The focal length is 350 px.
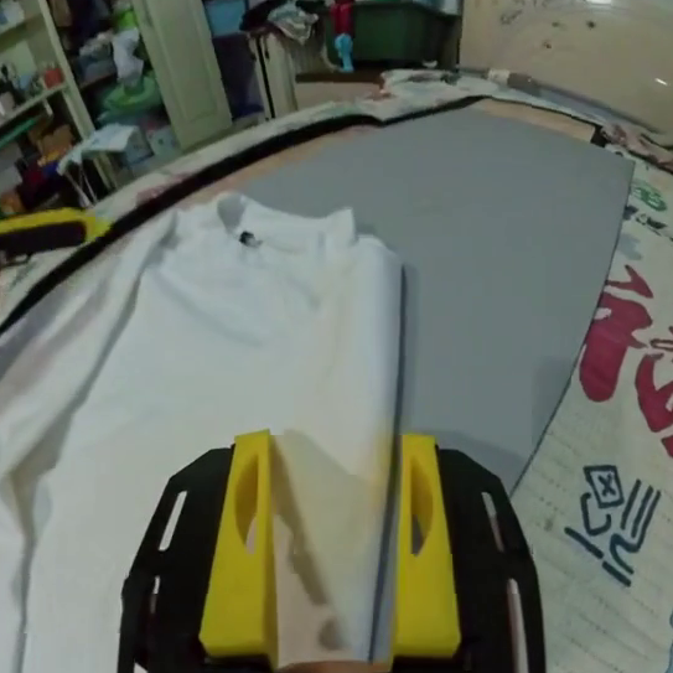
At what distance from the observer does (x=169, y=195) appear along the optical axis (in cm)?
68.0

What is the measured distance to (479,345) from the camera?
317mm

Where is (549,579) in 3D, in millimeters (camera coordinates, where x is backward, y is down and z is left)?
(-172, 151, -149)

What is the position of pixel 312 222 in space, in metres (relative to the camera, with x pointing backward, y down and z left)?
(-0.454, -0.147, 0.029)

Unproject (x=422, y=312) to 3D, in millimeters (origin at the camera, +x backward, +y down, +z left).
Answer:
(-350, -25, -84)

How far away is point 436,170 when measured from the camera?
64.1cm

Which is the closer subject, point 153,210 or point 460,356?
point 460,356

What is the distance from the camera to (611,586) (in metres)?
0.16

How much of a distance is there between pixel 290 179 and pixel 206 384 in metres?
0.49

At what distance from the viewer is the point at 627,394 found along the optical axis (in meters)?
0.27

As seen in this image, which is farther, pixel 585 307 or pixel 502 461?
pixel 585 307

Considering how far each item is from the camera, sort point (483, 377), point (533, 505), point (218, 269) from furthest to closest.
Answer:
point (218, 269)
point (483, 377)
point (533, 505)

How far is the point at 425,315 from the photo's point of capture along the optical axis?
348mm

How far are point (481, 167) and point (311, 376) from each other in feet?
2.00

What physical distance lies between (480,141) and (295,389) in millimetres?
847

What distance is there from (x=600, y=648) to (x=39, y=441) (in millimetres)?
521

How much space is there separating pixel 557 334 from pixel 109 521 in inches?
17.47

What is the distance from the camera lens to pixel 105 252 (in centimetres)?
57.5

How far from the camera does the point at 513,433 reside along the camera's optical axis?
0.25 m

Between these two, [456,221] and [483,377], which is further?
[456,221]

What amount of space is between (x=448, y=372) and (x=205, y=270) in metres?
0.29

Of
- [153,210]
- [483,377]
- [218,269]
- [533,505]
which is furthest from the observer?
[153,210]

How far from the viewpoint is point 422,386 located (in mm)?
286
